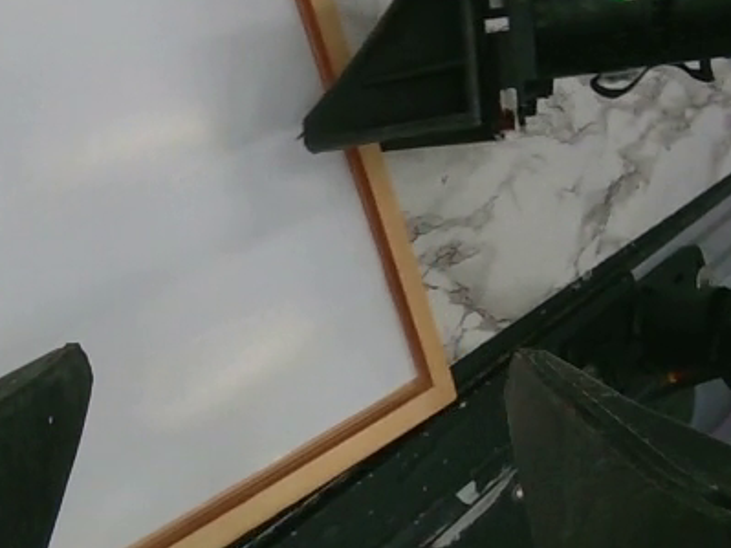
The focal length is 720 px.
Of the surface at <698, 176> and the surface at <0, 52>, the one nearer the lens is the surface at <0, 52>.
distance from the surface at <365, 517> to the surface at <303, 391> is roughly 8.4 cm
The surface at <698, 176> and the surface at <0, 52> sit about 56.6 cm from each other.
Measured point to point, the surface at <288, 473> and the surface at <286, 17> are 24.3 cm apart.
Between the surface at <288, 473> and the surface at <391, 446>, the greater distance from the camera belongs to the surface at <391, 446>.
Measured from the camera, the surface at <303, 391> is 38.1 cm away.
In this image, the depth of the surface at <365, 517> is roughly 40.2 cm.
